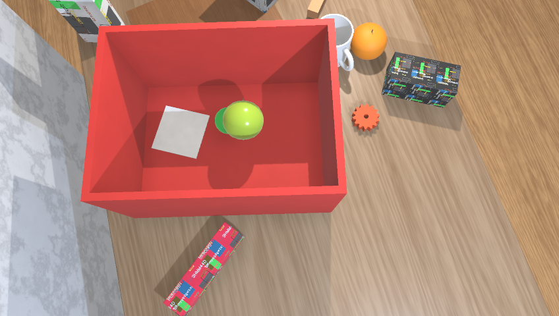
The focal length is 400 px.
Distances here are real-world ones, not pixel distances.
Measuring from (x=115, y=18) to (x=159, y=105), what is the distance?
0.210 meters

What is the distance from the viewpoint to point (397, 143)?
840 millimetres

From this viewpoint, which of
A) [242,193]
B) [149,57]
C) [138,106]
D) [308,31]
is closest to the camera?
[242,193]

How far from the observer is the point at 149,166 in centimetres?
83.3

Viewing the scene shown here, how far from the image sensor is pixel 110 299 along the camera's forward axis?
1144 mm

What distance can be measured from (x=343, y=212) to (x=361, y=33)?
37.6cm

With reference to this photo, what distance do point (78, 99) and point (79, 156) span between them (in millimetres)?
231

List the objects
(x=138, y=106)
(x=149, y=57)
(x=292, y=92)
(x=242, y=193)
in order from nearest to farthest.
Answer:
(x=242, y=193) → (x=149, y=57) → (x=138, y=106) → (x=292, y=92)

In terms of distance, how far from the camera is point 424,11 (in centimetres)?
189.1

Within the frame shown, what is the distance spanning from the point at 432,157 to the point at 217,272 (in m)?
0.499

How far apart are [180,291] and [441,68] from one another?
26.34 inches

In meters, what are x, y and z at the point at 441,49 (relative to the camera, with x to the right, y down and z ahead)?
(0.749, -0.505, 1.837)

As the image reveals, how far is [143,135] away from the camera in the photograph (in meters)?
0.840

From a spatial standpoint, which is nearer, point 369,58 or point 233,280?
point 233,280

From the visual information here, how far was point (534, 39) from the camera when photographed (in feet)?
6.046

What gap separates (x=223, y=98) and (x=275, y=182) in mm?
220

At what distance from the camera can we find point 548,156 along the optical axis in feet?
5.561

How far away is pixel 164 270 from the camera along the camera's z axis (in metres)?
0.780

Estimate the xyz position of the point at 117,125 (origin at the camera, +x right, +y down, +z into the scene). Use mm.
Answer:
(-290, -58, 707)

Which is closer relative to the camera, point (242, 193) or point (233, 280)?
point (242, 193)

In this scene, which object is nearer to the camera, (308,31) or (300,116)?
(308,31)

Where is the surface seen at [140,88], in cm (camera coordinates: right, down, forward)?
(-29.1, -14.5, 82.8)

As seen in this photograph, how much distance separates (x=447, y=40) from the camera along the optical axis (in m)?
1.848
